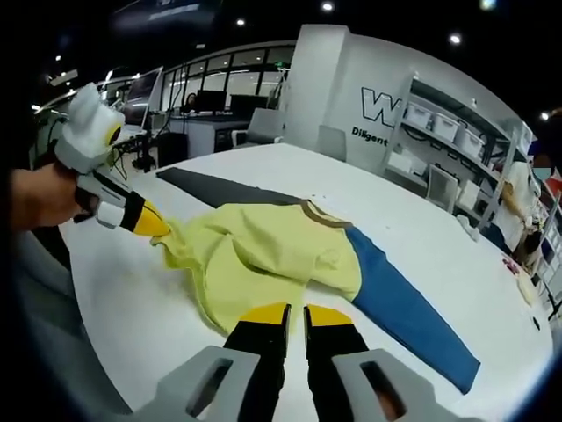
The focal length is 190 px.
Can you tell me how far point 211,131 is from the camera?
1754 mm

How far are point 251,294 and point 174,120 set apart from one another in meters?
2.841

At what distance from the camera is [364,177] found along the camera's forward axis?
82.7 centimetres

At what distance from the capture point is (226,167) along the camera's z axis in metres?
0.575

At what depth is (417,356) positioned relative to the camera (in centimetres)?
16.4

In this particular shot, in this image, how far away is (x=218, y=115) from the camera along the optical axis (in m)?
2.265

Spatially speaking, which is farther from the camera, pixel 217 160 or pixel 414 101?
pixel 414 101

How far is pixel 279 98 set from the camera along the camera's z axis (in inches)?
82.37

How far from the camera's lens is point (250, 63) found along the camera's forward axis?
2721 mm

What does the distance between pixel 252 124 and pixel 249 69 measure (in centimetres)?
209.3

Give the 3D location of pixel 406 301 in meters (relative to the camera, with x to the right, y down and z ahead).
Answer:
(0.193, 0.137, 0.249)

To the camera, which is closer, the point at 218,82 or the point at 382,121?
the point at 382,121

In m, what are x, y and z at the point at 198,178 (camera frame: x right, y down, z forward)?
(-0.265, -0.118, 0.467)

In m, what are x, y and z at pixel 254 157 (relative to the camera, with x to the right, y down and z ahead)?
(-0.155, -0.259, 0.721)

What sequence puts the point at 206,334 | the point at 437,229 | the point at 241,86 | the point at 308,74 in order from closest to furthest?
1. the point at 206,334
2. the point at 437,229
3. the point at 308,74
4. the point at 241,86

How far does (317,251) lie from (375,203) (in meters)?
0.365

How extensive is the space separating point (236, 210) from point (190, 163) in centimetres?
35.5

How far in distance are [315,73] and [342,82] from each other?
416mm

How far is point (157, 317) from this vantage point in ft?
0.515

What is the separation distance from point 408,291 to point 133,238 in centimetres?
50.5

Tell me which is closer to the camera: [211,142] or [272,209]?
[272,209]

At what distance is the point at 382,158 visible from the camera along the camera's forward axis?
2.207 meters

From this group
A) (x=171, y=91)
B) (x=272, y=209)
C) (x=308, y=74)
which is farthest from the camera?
(x=171, y=91)

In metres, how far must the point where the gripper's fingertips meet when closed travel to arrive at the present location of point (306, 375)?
0.111

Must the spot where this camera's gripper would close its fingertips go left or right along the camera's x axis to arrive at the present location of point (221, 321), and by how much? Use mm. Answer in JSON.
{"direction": "left", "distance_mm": 89}

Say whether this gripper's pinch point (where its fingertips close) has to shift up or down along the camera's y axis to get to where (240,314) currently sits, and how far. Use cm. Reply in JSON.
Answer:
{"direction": "down", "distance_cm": 5.0}

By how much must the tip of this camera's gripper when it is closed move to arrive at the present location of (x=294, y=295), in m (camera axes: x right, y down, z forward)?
(-0.008, 0.044, 0.104)
